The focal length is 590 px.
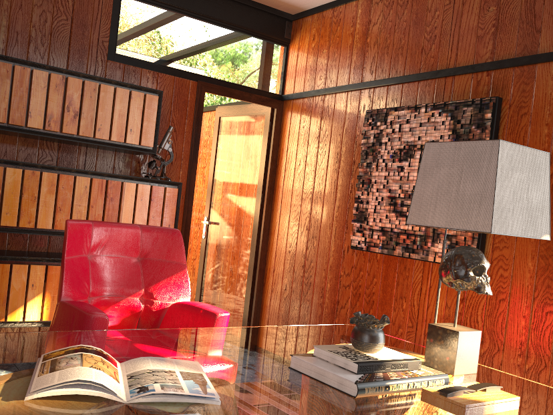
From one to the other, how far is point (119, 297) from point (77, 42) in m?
1.75

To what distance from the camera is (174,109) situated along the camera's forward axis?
13.1 ft

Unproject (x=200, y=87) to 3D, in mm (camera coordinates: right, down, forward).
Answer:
(-525, -826, 4092)

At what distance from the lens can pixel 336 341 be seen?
7.16 feet

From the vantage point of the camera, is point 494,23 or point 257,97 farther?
point 257,97

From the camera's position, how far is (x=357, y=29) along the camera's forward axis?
3945mm

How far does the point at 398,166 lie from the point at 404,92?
46 cm

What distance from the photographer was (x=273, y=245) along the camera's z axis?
446 centimetres

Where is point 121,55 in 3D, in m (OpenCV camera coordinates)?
(-0.99, -0.97, 3.76)

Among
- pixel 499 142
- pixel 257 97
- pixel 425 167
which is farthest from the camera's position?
pixel 257 97

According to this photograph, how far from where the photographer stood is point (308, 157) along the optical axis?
4229mm

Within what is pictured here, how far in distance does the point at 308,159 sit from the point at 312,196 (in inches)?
10.7

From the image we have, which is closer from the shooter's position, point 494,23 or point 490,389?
point 490,389

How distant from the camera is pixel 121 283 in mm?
2696

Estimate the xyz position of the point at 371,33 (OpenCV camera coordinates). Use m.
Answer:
(0.60, -1.12, 3.84)

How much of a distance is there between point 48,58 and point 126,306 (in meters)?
1.69

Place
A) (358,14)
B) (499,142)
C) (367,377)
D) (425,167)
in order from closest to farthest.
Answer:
(367,377) < (499,142) < (425,167) < (358,14)

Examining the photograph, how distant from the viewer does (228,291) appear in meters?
4.71

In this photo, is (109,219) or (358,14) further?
(358,14)

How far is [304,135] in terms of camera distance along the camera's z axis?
4.28 meters

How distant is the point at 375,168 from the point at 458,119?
61 cm

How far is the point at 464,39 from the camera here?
326 centimetres

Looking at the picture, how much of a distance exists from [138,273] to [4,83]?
128cm
